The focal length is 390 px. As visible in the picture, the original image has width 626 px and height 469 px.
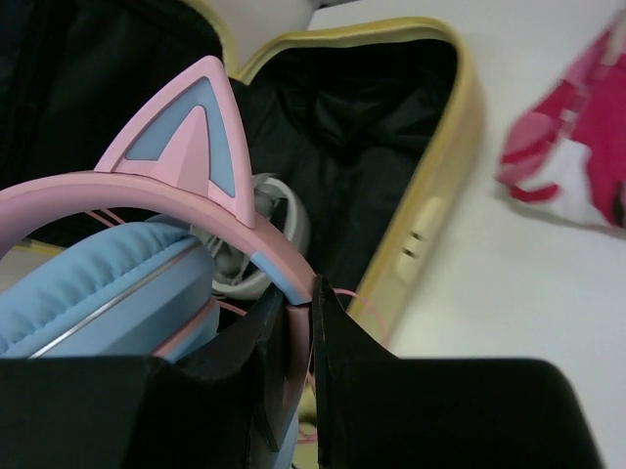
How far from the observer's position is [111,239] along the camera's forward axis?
12.1 centimetres

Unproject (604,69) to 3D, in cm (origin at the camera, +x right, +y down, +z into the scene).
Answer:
(24.5, -14.2, 32.3)

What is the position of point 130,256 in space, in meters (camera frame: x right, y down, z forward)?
(-0.058, 0.006, 0.121)

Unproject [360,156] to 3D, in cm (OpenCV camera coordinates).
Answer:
(6.0, -10.6, 50.7)

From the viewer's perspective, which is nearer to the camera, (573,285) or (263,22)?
(573,285)

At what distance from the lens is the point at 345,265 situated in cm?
46.3

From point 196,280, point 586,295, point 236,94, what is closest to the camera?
point 196,280

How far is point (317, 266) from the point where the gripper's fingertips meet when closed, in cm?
34.6

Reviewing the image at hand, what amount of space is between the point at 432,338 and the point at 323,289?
0.955 ft

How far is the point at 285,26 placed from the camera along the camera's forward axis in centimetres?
69.8

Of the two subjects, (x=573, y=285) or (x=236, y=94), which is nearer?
(x=573, y=285)

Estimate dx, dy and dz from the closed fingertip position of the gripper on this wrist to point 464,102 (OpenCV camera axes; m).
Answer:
(0.130, -0.132, 0.171)

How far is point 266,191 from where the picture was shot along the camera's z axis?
53.1 centimetres

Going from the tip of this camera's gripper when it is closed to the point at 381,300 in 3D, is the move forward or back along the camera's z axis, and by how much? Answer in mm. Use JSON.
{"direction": "forward", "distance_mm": 189}

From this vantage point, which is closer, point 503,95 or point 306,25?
point 503,95

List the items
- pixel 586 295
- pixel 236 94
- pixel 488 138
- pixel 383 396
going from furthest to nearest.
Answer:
pixel 236 94, pixel 488 138, pixel 586 295, pixel 383 396

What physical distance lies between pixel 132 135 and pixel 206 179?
28mm

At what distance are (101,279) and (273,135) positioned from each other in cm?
53.3

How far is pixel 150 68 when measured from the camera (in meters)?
0.550

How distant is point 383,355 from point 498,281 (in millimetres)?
322

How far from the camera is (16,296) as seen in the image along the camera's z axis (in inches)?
4.22

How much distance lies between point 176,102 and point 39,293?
6.9cm

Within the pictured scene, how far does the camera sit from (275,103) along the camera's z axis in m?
0.615

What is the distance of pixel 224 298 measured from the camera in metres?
0.520

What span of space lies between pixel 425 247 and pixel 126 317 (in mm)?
283

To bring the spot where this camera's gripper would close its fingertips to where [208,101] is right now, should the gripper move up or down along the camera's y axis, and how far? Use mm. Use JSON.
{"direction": "up", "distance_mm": 61}

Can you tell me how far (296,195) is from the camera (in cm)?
56.2
